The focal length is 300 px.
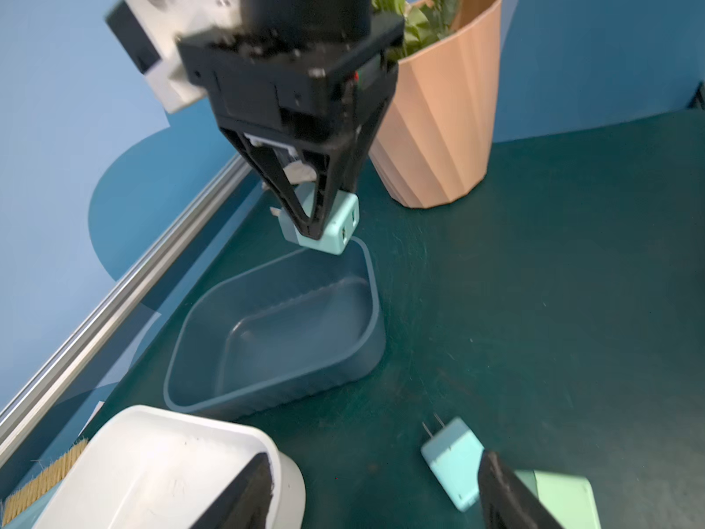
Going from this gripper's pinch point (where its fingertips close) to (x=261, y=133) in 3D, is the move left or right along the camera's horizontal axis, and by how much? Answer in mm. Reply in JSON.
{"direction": "left", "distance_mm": 49}

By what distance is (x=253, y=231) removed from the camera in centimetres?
56.2

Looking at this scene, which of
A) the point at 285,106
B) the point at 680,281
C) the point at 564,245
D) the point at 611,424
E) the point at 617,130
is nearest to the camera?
the point at 285,106

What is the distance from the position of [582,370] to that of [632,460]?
0.06 m

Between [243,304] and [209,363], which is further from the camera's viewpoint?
[243,304]

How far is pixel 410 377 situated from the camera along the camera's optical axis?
276 millimetres

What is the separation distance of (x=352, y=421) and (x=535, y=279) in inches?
8.82

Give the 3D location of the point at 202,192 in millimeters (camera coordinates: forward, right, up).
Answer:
(536, -255, 113)

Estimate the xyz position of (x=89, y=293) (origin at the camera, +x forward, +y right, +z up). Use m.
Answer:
(0.440, -0.364, -0.039)

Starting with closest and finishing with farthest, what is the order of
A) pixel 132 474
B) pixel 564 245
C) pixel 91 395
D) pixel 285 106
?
pixel 285 106
pixel 564 245
pixel 132 474
pixel 91 395

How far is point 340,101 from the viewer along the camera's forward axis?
0.13 meters

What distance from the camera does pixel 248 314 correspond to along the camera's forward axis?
1.356 feet

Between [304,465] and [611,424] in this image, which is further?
[304,465]

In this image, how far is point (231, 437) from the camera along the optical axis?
26.0 cm

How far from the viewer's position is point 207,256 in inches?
22.00

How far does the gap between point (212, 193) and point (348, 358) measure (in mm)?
406

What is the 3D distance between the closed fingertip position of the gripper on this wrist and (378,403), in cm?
19.5

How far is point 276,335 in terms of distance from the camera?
375 millimetres

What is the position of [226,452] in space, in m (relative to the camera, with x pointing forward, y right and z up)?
(0.300, -0.127, -0.179)

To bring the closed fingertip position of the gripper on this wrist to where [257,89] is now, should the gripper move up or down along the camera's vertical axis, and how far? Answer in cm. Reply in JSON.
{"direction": "up", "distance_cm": 12.0}

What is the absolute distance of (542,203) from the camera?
341 millimetres

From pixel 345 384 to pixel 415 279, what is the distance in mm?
136

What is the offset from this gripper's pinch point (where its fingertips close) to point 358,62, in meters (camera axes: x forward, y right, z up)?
(0.042, -0.004, 0.138)

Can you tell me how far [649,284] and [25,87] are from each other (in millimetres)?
701

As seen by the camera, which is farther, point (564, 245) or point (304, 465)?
point (564, 245)

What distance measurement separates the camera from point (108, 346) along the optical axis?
1.470 feet

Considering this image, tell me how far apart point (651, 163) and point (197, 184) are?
0.66 meters
